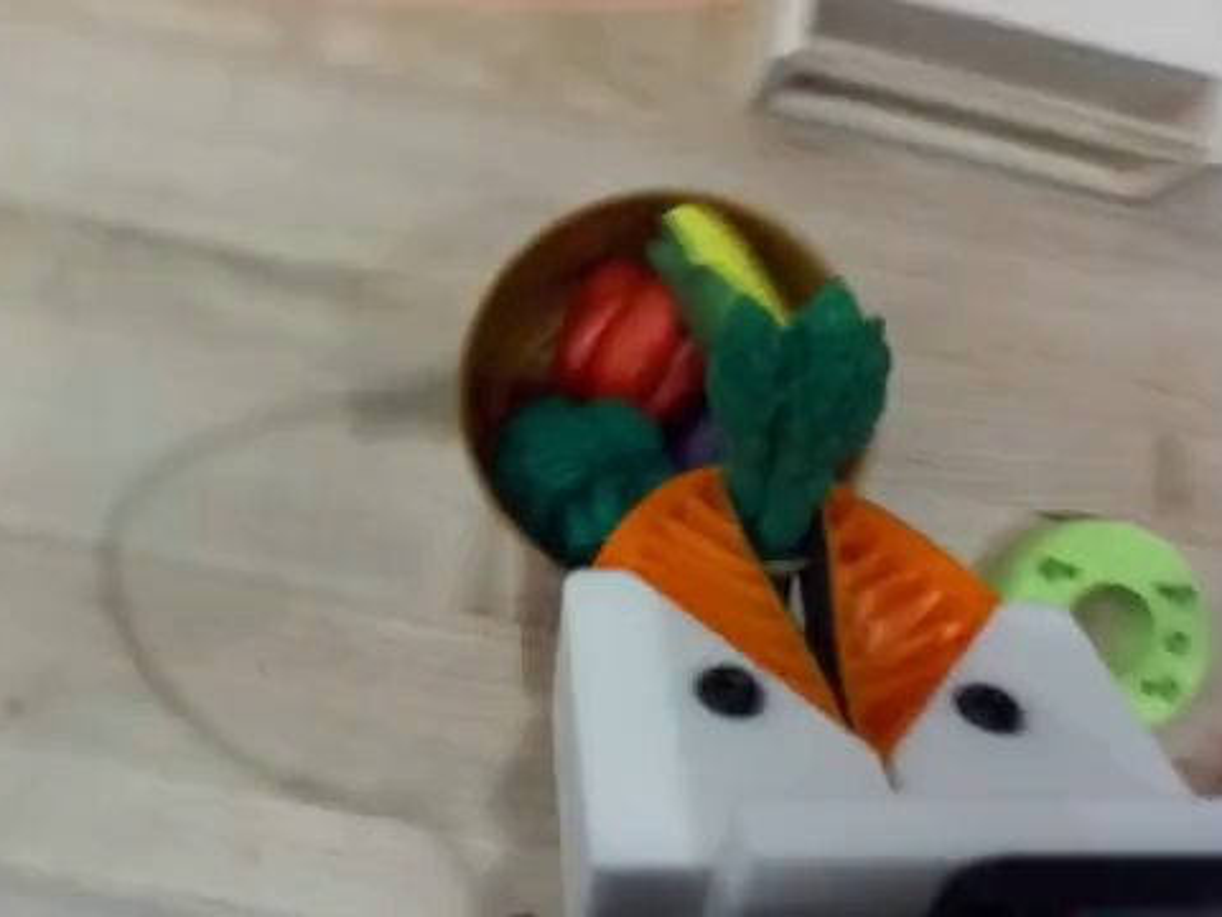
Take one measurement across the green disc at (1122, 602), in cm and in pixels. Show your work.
True size ≈ 8.8 cm
Edge pixels: (1039, 528), (1205, 676)
Size in the image = sqrt((1205 - 1039)^2 + (676 - 528)^2) = 222 px
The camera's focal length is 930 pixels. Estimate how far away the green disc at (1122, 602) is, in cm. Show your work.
Depth = focal length * true size / size in the image = 930 * 8.8 / 222 = 36.9 cm
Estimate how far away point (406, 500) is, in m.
0.391
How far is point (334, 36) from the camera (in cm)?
40.7
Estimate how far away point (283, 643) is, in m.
0.386
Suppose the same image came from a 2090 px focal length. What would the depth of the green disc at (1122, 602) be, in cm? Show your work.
Depth = focal length * true size / size in the image = 2090 * 8.8 / 222 = 82.8 cm
